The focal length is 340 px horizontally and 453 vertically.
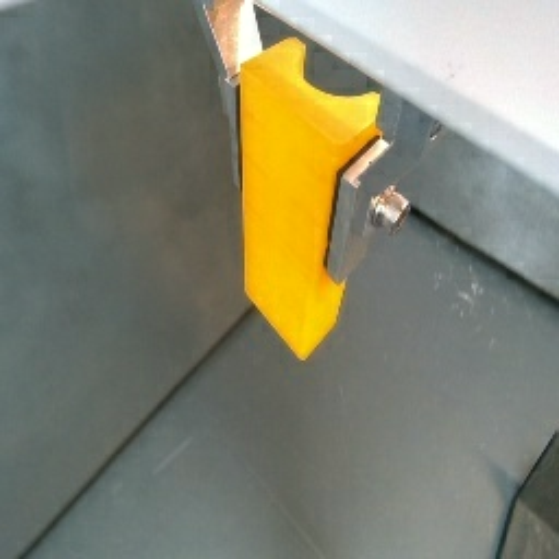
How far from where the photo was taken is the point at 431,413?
25.0 centimetres

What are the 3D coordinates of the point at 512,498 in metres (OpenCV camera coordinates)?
(0.156, 0.107, 0.221)

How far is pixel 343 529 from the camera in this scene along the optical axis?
21.2 cm

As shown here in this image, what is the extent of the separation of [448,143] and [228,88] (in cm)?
28.3

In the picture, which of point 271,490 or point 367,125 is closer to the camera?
point 367,125

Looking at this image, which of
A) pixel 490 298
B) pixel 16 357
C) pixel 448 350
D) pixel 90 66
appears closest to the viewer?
pixel 16 357

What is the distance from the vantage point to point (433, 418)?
0.248m

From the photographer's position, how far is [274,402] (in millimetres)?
254

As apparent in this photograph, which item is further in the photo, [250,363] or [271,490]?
[250,363]

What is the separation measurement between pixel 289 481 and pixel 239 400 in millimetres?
57

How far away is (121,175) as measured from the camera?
0.232 m

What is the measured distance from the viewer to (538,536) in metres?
0.205

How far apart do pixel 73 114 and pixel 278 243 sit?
0.159 metres

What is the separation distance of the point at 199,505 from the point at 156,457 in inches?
1.59

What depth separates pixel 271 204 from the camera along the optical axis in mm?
151

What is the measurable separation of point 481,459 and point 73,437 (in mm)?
271

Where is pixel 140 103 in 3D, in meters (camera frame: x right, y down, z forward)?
(-0.094, -0.095, 0.241)

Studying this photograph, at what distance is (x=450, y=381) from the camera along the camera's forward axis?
0.865 feet

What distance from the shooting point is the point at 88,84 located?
0.222 meters

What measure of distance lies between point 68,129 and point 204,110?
0.316ft

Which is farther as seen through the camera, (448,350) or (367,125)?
(448,350)

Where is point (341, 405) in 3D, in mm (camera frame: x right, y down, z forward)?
(51, 69, 254)

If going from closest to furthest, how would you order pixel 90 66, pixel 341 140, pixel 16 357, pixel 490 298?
pixel 341 140
pixel 16 357
pixel 90 66
pixel 490 298
